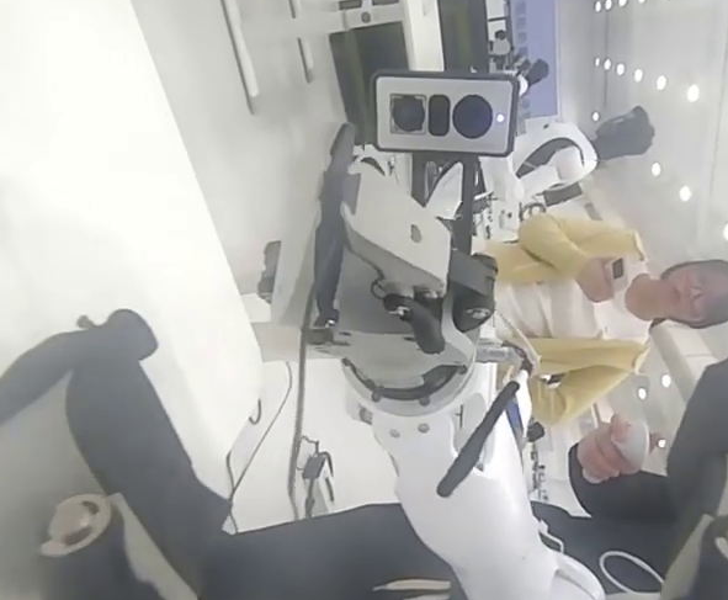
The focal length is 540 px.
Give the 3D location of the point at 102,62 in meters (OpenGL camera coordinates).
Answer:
(-0.189, 0.173, -0.460)

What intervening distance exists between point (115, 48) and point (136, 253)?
15.8 cm

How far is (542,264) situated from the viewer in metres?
1.288

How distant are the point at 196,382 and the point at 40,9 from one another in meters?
0.293

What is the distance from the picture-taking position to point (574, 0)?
639.9cm

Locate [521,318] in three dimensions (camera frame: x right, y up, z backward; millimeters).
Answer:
(417, -56, -1362)

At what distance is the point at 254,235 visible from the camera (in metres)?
2.284

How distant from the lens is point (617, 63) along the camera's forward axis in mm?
6472

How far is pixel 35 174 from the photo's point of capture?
38.5 centimetres

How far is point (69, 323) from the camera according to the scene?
392 millimetres

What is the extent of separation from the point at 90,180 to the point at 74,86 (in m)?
0.064

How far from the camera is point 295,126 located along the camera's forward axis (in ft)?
8.942

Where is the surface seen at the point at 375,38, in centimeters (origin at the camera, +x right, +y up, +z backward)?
(7.7, 104.0, -234.4)

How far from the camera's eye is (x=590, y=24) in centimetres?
648.1

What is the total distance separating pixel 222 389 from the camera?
0.559 meters
